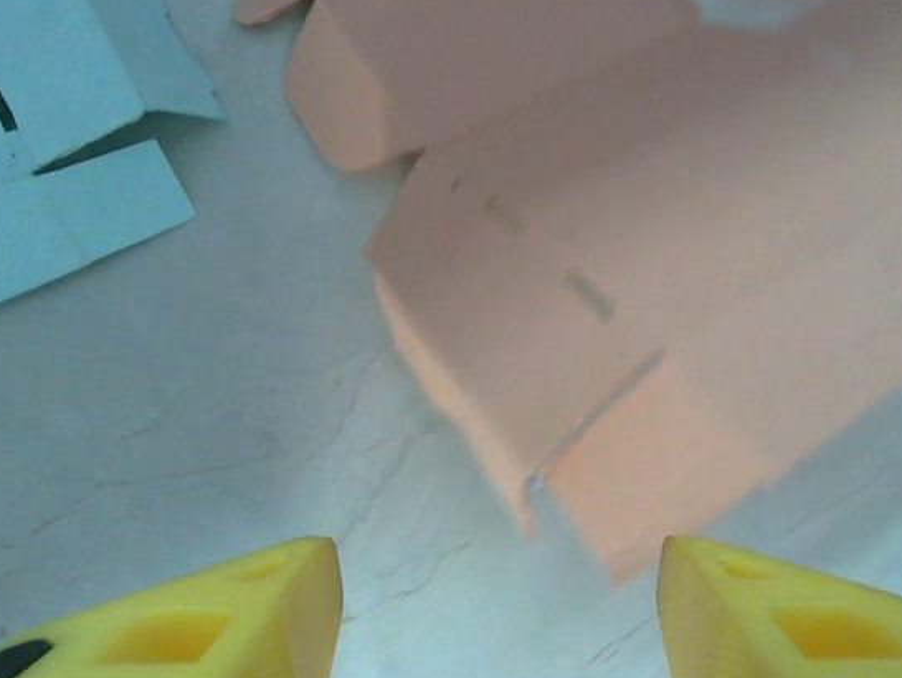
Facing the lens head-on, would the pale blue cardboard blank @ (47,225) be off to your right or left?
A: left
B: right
B
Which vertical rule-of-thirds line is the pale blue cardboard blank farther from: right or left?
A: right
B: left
A
